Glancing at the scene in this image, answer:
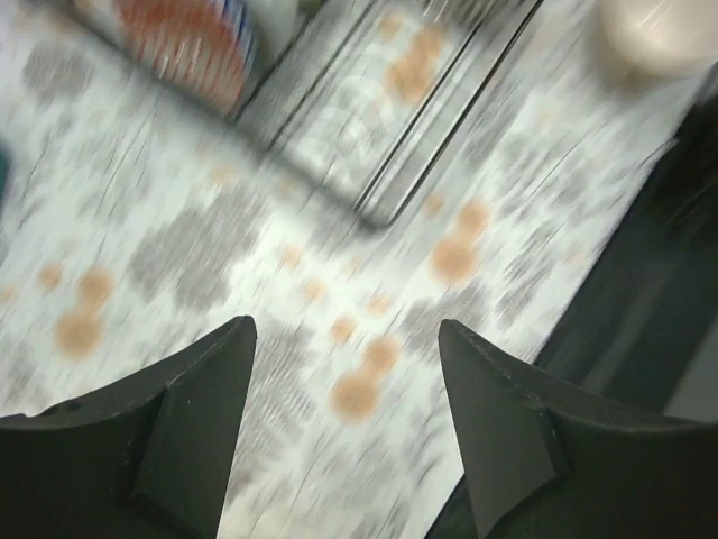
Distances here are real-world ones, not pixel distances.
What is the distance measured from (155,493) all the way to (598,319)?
1.346ft

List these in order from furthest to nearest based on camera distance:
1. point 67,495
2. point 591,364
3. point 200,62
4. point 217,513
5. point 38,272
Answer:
point 591,364 > point 38,272 > point 200,62 > point 217,513 > point 67,495

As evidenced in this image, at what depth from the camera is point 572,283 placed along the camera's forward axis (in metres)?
0.396

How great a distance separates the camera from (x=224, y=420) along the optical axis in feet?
0.384

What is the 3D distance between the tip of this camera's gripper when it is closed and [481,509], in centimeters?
6.8

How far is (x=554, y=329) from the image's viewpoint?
1.281 ft

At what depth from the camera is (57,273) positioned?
1.198 feet

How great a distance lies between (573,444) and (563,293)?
14.60 inches

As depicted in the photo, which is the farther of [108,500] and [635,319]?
[635,319]

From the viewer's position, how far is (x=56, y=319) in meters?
0.362

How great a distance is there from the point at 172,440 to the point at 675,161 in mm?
498

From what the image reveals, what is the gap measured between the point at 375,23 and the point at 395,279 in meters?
0.240

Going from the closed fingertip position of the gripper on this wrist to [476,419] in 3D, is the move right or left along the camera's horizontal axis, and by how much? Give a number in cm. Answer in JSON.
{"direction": "right", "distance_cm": 3.2}

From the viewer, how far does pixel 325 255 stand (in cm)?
38.2

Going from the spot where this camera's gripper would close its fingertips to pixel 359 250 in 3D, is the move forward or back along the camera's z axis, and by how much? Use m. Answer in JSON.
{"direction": "forward", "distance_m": 0.236}

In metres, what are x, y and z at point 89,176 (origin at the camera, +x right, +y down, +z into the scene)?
(-0.224, -0.083, 0.375)

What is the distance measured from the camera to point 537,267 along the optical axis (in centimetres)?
39.5

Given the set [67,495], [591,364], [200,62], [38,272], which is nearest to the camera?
[67,495]

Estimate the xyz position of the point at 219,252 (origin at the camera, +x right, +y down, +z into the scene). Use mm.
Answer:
(-112, -18, 376)

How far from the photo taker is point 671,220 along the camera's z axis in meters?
0.409

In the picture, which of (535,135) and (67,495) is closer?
(67,495)

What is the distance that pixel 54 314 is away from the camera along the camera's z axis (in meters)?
0.362

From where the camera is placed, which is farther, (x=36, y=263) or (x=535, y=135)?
(x=535, y=135)

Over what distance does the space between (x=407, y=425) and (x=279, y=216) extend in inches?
8.25

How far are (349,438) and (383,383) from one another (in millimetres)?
54

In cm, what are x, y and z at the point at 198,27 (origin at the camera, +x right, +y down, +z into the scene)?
(-10.4, -16.8, 29.8)

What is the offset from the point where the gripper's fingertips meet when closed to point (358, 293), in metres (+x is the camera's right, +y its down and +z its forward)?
(0.008, -0.001, 0.232)
